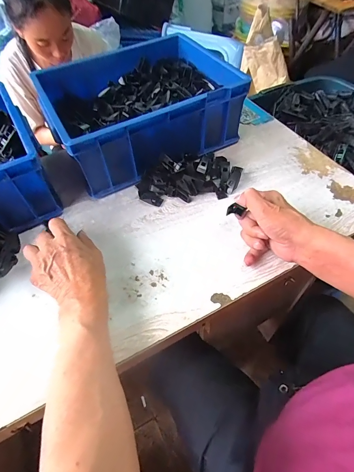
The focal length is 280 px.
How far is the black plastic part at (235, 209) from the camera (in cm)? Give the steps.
Edge pixels: (226, 211), (247, 211)
True span ≈ 3.0 cm
Apparent span = 247 − 226 = 21 px
Distance from the camera = focal length × true span ÷ apparent span = 280 × 3.0 ÷ 21 = 40.0 cm
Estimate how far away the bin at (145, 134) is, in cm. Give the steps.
Edge pixels: (58, 139), (249, 76)
True span ≈ 40.7 cm
Apparent span = √((249 − 58)² + (139 − 76)²) = 201 px
Distance from the camera = focal length × true span ÷ apparent span = 280 × 40.7 ÷ 201 = 56.7 cm
